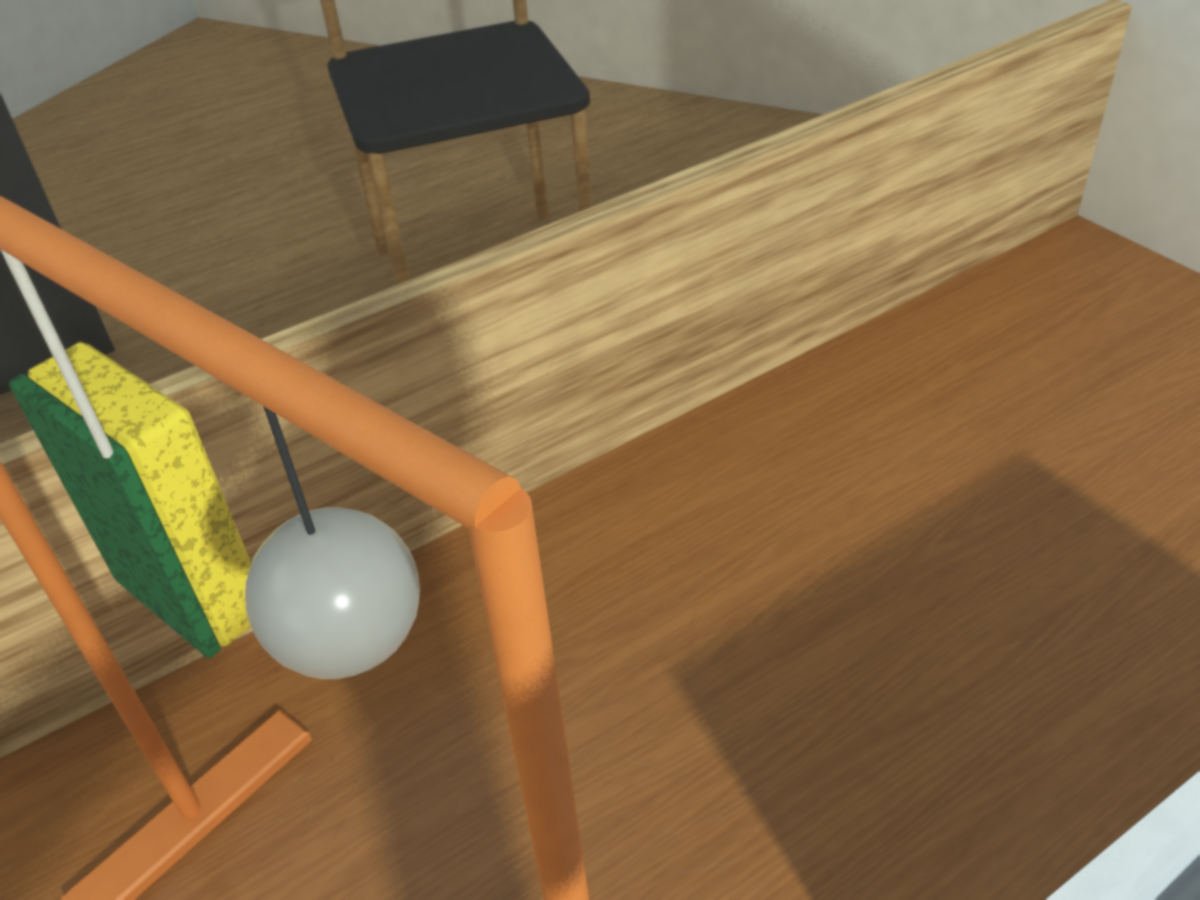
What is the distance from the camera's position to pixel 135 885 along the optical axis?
2.101 feet

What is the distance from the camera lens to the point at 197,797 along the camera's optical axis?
26.73 inches

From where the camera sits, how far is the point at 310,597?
258mm

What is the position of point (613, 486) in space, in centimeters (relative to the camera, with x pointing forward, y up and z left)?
(87.6, -2.9, -1.1)

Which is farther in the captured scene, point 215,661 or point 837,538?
point 837,538

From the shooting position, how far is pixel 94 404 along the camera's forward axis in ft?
1.183

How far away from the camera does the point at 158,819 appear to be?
670 millimetres

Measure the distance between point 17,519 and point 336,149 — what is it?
260.3cm

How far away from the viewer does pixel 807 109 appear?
9.573ft

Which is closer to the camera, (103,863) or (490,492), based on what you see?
(490,492)

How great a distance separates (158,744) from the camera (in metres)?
0.622

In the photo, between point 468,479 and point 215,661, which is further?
point 215,661

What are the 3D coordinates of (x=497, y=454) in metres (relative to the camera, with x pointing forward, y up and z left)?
(0.834, -0.003, 0.077)

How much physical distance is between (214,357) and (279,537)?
5.5 cm

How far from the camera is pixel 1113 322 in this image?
99.2cm

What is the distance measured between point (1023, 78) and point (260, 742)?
31.81 inches

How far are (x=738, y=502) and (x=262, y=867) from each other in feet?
1.377
